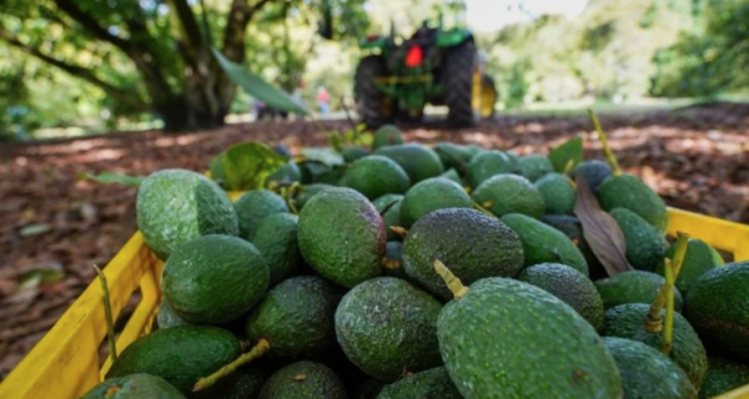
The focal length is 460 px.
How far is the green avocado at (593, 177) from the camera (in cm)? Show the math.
Edges: (579, 163), (600, 184)
Actual size ≈ 4.0 cm
Size in pixels = √((600 − 579)² + (184 − 163)²) = 30 px
Depth = focal length × actual size ÷ size in pixels = 460 × 4.0 ÷ 30 = 61.3 cm
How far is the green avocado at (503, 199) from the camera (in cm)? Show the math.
Edges: (471, 195), (544, 200)
Actual size ≈ 7.9 cm
Size in pixels = √((544 − 471)² + (200 − 195)²) = 73 px
Depth = focal length × actual size ÷ size in pixels = 460 × 7.9 ÷ 73 = 49.8 cm
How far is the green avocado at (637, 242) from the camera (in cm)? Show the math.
Edges: (627, 208), (652, 271)
Actual size ≈ 7.0 cm
Size in pixels = √((652 − 627)² + (271 − 208)²) = 68 px
Depth = focal length × actual size ÷ size in pixels = 460 × 7.0 ÷ 68 = 47.4 cm
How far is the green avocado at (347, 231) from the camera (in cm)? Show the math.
Edges: (345, 187), (345, 287)
Actual size ≈ 8.4 cm
Size in pixels = 287 − 187 = 100 px
Depth = focal length × actual size ÷ size in pixels = 460 × 8.4 ÷ 100 = 38.6 cm
